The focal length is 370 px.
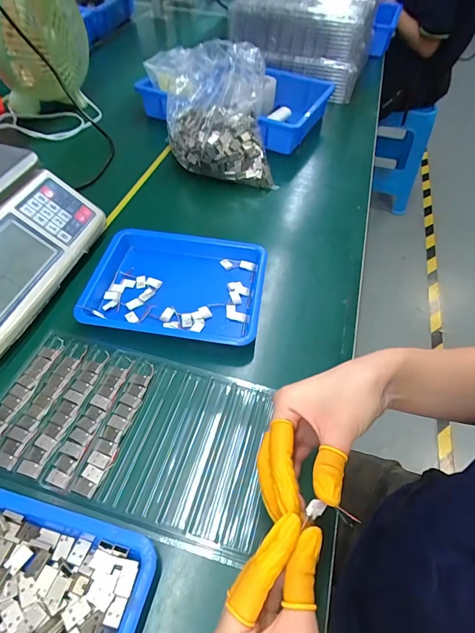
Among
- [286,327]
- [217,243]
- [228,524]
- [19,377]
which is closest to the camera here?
[228,524]

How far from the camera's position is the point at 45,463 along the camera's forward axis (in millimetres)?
342

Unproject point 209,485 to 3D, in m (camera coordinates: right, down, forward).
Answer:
(-0.026, 0.160, 0.347)

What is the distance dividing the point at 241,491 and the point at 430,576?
0.157m

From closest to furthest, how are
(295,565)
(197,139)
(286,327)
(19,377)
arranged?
(295,565)
(19,377)
(286,327)
(197,139)

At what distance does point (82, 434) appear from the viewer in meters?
0.360

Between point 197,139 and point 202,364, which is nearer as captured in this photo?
point 202,364

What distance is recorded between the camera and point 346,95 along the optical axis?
866mm

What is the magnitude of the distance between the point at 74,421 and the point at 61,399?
0.100ft

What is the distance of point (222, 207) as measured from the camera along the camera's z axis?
26.33 inches

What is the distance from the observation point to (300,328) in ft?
1.530

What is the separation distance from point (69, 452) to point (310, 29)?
0.953 metres

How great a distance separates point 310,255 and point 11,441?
434 mm

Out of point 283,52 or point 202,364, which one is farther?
point 283,52

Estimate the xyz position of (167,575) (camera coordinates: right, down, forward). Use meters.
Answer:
(-0.058, 0.212, 0.301)

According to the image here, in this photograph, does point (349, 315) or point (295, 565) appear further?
point (349, 315)

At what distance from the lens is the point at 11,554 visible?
29.3 centimetres

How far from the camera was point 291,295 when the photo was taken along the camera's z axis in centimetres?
49.9

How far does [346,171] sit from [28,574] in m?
0.730

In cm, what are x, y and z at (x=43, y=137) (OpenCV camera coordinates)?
(-38.0, -35.1, 72.2)

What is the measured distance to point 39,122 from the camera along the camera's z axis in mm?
771

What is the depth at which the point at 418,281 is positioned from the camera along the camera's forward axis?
1.849 m

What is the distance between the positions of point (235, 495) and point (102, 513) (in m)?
0.117
